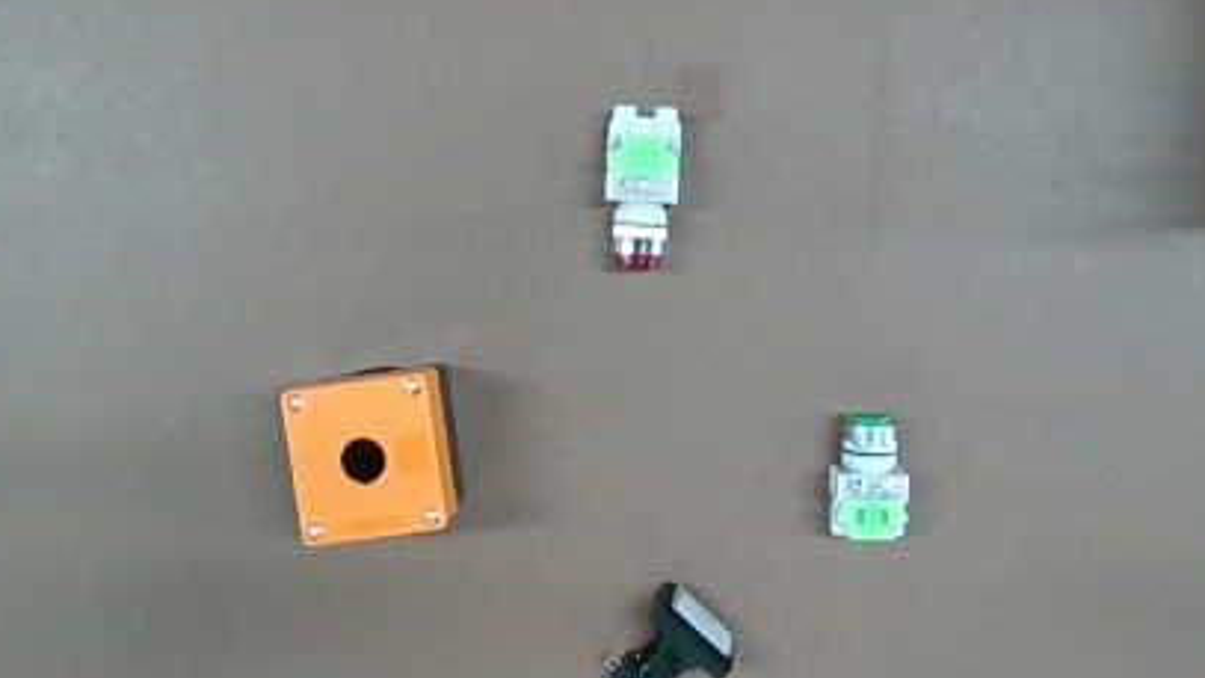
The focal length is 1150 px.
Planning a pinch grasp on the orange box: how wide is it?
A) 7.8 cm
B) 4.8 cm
A)
